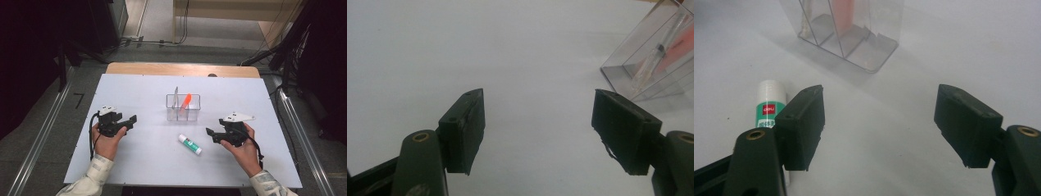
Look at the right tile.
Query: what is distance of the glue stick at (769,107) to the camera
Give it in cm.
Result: approximately 15.6 cm
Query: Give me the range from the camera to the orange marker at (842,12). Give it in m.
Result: approximately 0.152 m
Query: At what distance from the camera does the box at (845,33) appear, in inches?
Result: approximately 6.8 in
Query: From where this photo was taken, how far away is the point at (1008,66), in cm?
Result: approximately 19.3 cm
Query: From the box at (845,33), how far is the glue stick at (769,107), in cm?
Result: approximately 9.9 cm
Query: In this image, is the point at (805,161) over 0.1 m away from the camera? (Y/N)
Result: N
